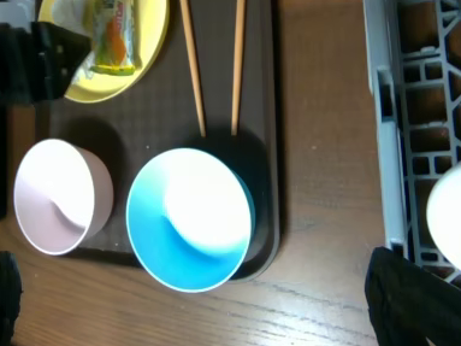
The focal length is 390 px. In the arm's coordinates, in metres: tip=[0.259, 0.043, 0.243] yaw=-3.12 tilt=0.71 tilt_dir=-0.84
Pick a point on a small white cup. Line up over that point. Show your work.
Small white cup: at (64, 188)
Going straight down, the gripper lands at: (338, 208)
Offset right in the image ≈ -0.297 m
Offset up in the image ≈ 0.007 m
Image right, in the arm's axes = (cos(yaw), sin(yaw)) = (cos(-3.12), sin(-3.12)) = (-1.000, -0.022)
Image up, in the arm's axes = (-sin(yaw), cos(yaw)) = (0.022, -1.000)
Move = offset right * image right + offset up * image up = -0.297 * (-1.000, -0.022) + 0.007 * (0.022, -1.000) = (0.297, 0.000) m
Goal = tip + move = (0.259, 0.043) + (0.297, 0.000) = (0.556, 0.043) m
Distance to move = sqrt(0.297^2 + 0.000^2) = 0.297 m
Lined up before the move (within 0.02 m)? 0.297 >= 0.02, so no
